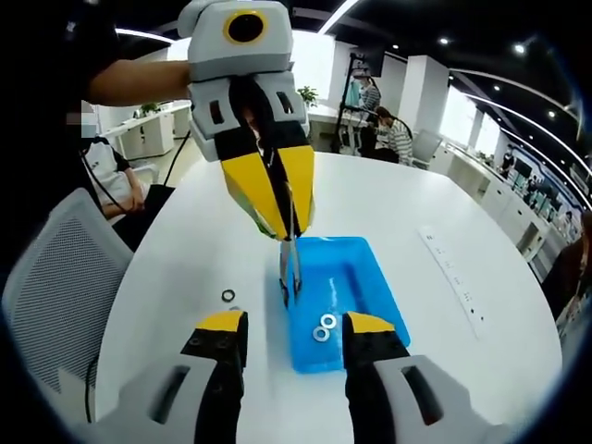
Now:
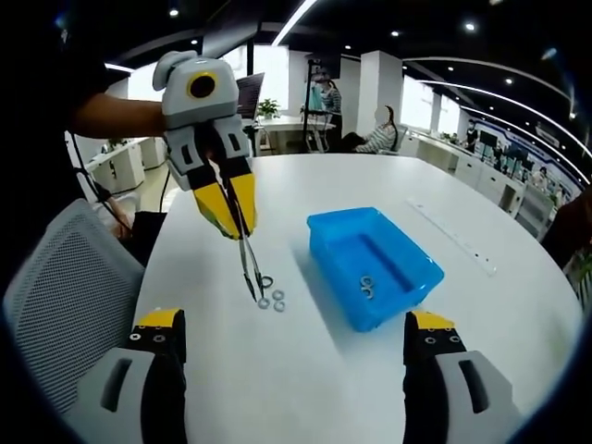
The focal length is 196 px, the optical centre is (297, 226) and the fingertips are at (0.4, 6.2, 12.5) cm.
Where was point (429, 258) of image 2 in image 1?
[400, 314]
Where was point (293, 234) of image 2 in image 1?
[271, 255]
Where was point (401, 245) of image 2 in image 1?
[379, 292]
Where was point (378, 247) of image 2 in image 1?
[358, 282]
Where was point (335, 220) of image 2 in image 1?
[318, 246]
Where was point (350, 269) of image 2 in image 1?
[313, 305]
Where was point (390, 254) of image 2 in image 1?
[366, 295]
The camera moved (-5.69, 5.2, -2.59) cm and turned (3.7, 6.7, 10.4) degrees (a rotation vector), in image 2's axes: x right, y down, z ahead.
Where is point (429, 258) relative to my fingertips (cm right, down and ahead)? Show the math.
In image 1: (400, 314)
Lens distortion: too large to triangulate
Depth: about 20.1 cm
Right of the camera: about 16.5 cm
Down from the camera: about 4.0 cm
Offset = (right, down, depth) - fingertips = (16.5, 4.0, 20.1) - (0.4, 6.2, 12.5) = (16.1, -2.2, 7.6) cm
Between the fingers? no
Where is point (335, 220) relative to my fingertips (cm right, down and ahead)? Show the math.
In image 1: (318, 246)
Lens distortion: small
Without the rotation = (318, 246) rotated by (-3.7, -6.7, -10.4) degrees = (300, 257)
Parallax in y = 257 - 220 = 37 px
Pixels from centre = 257 - 226 = 31 px
Depth = (focal length * move down - pixels from centre * move ahead) / parallax = (196 * 5.2 - 31 * (-2.59)) / 37 = (1019.2 - (-80.29)) / 37 = 1099.49 / 37 = 29.7 cm
Right of the camera = (x - centre x) * depth / focal length = (335 - 297) * 29.7 / 196 = 5.8 cm
Down from the camera = (y - centre y) * depth / focal length = (220 - 226) * 29.7 / 196 = -0.9 cm
Offset = (right, down, depth) - fingertips = (5.8, -0.9, 29.7) - (0.4, 6.2, 12.5) = (5.4, -7.1, 17.2) cm
Between the fingers? no
